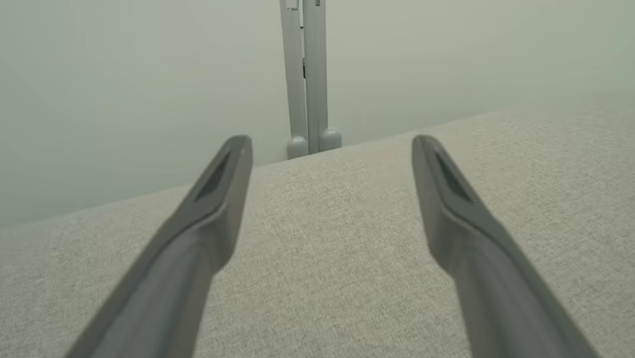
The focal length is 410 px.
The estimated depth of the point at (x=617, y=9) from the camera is 82.0 centimeters.
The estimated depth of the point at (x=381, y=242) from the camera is 29.7 centimeters.
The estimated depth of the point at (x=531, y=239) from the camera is 29.3 centimeters.
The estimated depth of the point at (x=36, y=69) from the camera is 52.0 centimeters.
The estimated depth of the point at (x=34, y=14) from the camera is 48.6 centimeters.
